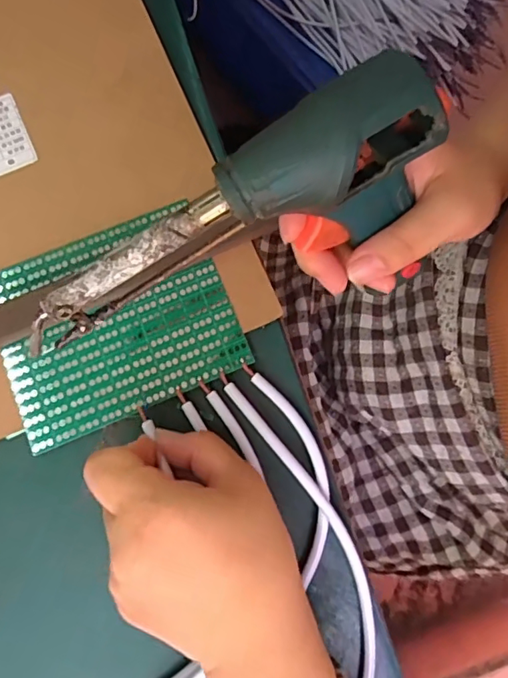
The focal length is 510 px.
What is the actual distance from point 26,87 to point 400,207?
240 mm

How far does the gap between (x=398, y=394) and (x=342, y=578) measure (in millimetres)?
127

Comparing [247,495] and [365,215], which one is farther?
[247,495]

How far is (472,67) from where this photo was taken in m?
0.816

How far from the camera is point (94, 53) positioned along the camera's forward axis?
0.303 metres

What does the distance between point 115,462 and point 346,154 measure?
169 mm

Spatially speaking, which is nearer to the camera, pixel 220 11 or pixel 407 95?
pixel 407 95

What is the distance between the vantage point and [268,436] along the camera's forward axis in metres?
0.290

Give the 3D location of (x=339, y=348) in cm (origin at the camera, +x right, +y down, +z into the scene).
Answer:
(6.6, 0.2, 40.4)

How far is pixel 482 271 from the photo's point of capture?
13.41 inches

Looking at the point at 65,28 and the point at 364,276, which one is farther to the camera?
the point at 65,28

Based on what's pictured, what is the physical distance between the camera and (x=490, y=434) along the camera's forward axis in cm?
35.5

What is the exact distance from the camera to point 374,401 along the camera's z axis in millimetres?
380

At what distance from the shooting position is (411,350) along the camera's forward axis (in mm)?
359

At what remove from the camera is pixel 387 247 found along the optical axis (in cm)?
23.5

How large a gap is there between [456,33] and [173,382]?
820mm

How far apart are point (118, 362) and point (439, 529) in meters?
0.271

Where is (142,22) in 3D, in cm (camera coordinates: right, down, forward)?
(-7.2, -20.7, 30.4)

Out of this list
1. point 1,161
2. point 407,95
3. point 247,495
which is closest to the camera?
point 407,95

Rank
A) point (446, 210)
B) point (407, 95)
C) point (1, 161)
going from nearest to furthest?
point (407, 95)
point (446, 210)
point (1, 161)

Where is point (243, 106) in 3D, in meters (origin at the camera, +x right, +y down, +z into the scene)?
(-0.018, -0.432, 0.885)

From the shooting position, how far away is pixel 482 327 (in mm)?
336

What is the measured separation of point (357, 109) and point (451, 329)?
0.205 meters
